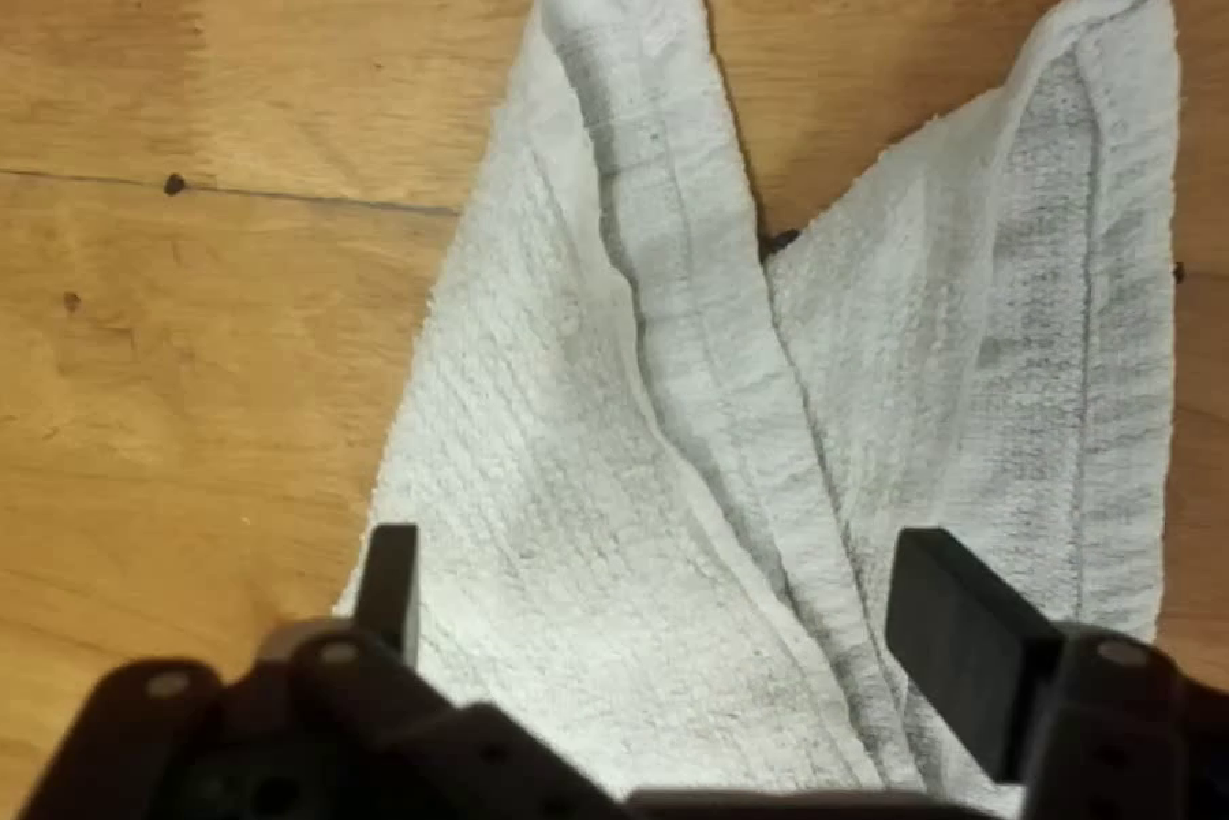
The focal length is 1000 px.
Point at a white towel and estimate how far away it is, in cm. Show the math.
Position in the image: (690, 417)
Edge pixels: (420, 338), (1170, 422)
Size in pixels = √((1170 - 420)² + (422 - 338)²) = 755 px
True size ≈ 15.2 cm
Depth = focal length · true size / size in pixels = 1000 · 15.2 / 755 = 20.1 cm
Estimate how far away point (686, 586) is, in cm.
23.2
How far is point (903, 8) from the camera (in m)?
0.184
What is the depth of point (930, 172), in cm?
18.9
